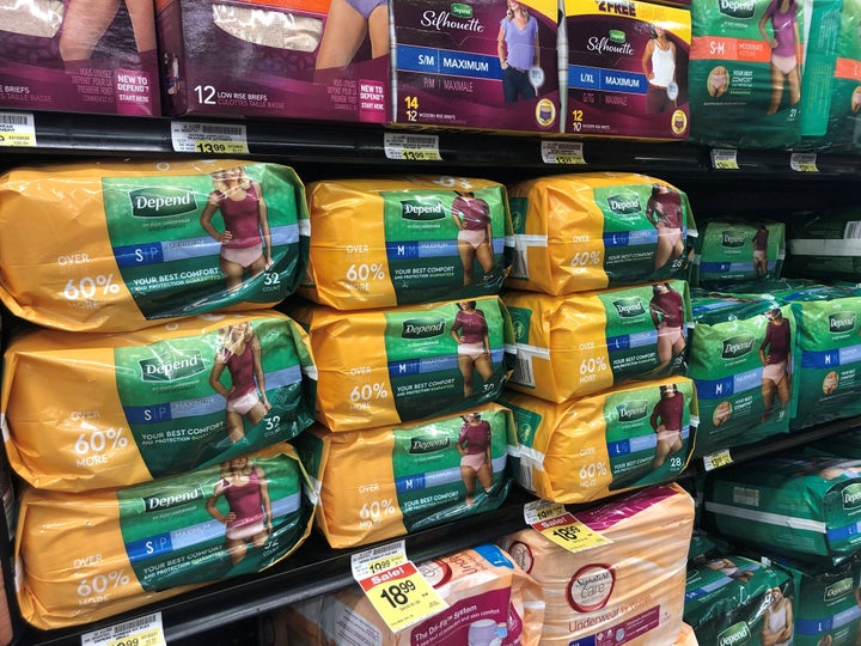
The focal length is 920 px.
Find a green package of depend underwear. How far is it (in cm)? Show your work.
Pixel: (739, 369)
Opposite edges: (739, 297), (739, 444)
Size in the image = 444 - 297 = 147 px
Actual size ≈ 23.5 cm
Depth = focal length * actual size / size in the image = 920 * 23.5 / 147 = 147.1 cm
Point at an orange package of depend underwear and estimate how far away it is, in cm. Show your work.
Pixel: (156, 536)
Opposite edges: (17, 577), (306, 493)
Size in the image = sqrt((306 - 17)^2 + (577 - 493)^2) = 301 px
Actual size ≈ 33.8 cm
Depth = focal length * actual size / size in the image = 920 * 33.8 / 301 = 103.3 cm
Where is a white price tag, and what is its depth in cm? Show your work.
Pixel: (128, 633)
Opposite edges: (81, 640), (163, 629)
Size in the image = sqrt((163 - 81)^2 + (640 - 629)^2) = 83 px
Actual size ≈ 9.3 cm
Depth = focal length * actual size / size in the image = 920 * 9.3 / 83 = 103.1 cm
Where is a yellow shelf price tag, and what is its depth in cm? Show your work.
Pixel: (562, 526)
Opposite edges: (524, 507), (606, 544)
Size in the image = sqrt((606 - 524)^2 + (544 - 507)^2) = 90 px
Actual size ≈ 13.0 cm
Depth = focal length * actual size / size in the image = 920 * 13.0 / 90 = 132.9 cm
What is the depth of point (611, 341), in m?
1.286
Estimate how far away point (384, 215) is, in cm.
114.3
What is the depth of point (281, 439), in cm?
111.0
